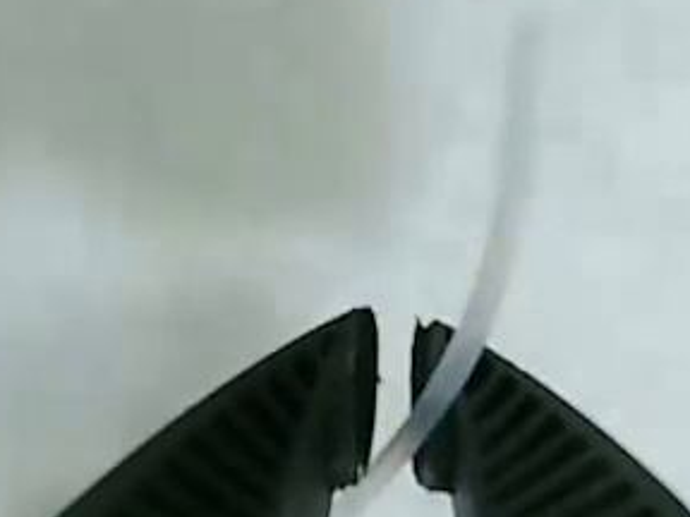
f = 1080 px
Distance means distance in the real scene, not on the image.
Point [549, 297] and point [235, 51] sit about 0.058 m from each other.
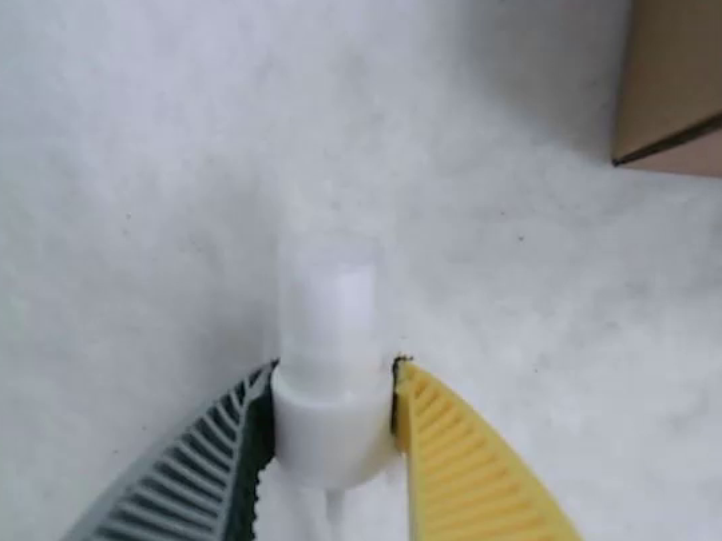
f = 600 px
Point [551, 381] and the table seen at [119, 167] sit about 0.122 m from each other.
